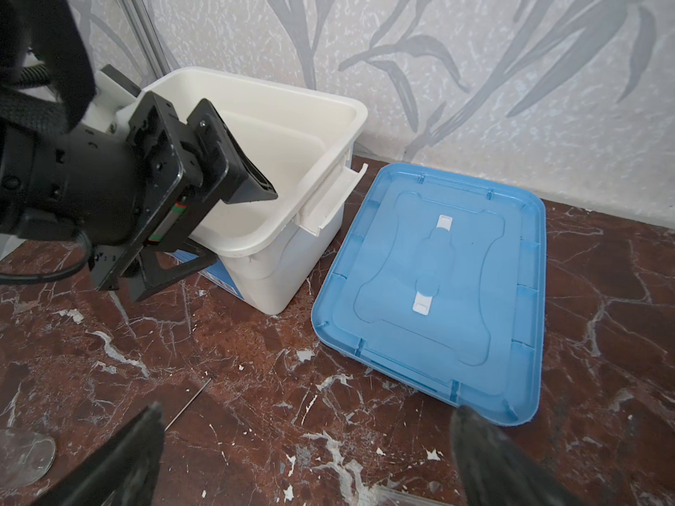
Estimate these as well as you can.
camera-to-point at (336, 196) distance - 0.281 m.
distance camera to the point at (373, 205) - 0.472 m.
camera-nearest of the point at (549, 359) and the point at (200, 429) - The point at (200, 429).
the point at (373, 205) → the point at (200, 429) length - 0.371 m.
the point at (357, 423)/the point at (292, 344) farther from lens - The point at (292, 344).
